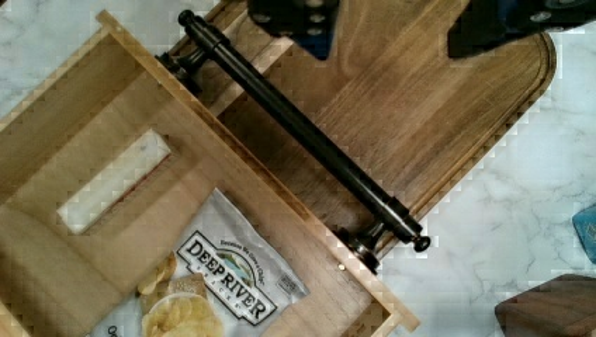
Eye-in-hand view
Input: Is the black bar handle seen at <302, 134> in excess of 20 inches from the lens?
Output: No
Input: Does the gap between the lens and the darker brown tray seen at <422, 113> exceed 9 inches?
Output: Yes
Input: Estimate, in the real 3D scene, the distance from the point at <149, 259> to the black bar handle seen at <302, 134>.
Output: My estimate is 7.6 inches.
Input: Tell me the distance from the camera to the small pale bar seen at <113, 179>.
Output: I'd say 15.8 inches.
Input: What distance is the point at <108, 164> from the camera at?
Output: Looks like 15.9 inches.
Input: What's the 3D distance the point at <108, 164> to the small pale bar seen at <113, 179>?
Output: I'd say 0.6 inches.
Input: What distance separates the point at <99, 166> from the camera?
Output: The camera is 17.1 inches from the point at <99, 166>.
